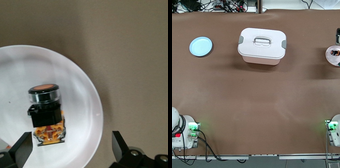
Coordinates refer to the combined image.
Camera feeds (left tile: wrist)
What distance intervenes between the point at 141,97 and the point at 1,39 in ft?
0.64

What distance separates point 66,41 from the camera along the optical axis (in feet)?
0.54

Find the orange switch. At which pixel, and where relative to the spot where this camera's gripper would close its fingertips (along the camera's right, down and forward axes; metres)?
(46, 111), offset (-0.026, -0.031, -0.020)

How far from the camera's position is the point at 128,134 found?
195 mm

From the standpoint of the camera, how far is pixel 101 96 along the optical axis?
18.2cm

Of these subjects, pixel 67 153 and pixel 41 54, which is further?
pixel 67 153

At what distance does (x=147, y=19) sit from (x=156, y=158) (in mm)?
158

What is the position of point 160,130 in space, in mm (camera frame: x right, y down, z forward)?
(112, 68, 199)

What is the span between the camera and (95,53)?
17.2 cm

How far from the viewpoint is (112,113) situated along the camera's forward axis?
0.613 feet

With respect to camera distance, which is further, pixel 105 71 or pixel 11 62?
pixel 105 71

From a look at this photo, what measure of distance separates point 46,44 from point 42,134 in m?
0.11

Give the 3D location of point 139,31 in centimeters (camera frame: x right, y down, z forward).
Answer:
(7.1, -6.7, 17.4)

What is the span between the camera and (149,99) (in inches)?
7.47

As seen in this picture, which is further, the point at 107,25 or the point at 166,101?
the point at 166,101

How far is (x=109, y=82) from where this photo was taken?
18.0 cm

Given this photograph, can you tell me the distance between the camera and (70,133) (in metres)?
0.18

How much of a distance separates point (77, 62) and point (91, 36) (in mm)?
36
